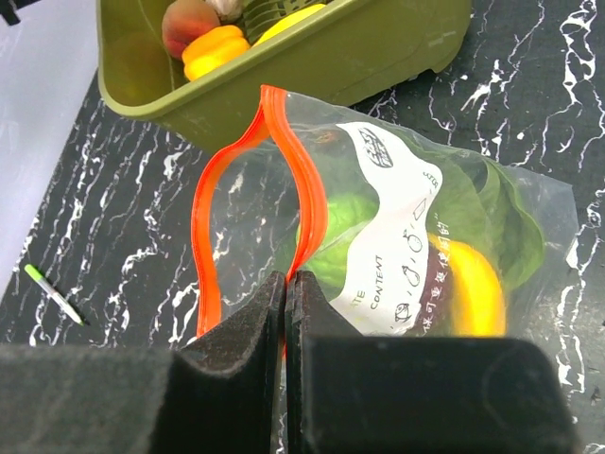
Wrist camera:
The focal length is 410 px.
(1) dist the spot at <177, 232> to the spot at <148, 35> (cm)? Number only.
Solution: 25.1
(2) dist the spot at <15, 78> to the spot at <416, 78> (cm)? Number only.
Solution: 61.6
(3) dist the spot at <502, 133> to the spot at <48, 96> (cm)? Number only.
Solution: 70.7
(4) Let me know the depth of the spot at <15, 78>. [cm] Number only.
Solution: 65.2
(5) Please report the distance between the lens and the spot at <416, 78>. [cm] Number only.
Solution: 45.6
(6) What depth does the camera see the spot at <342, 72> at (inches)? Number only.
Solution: 15.7
